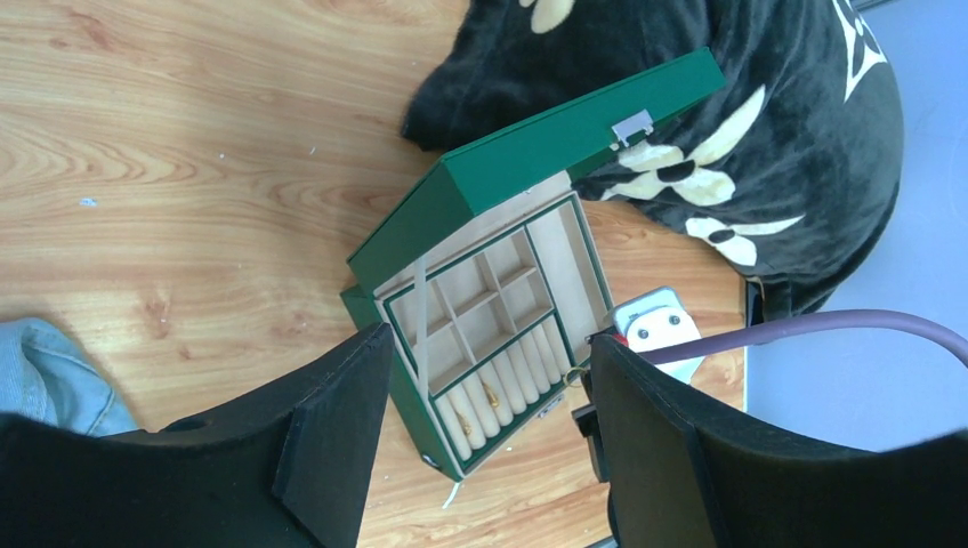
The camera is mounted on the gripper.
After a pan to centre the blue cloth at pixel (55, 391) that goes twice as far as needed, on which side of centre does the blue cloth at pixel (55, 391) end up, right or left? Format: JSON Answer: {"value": "right"}
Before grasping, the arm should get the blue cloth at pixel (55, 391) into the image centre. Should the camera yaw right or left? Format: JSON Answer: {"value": "left"}
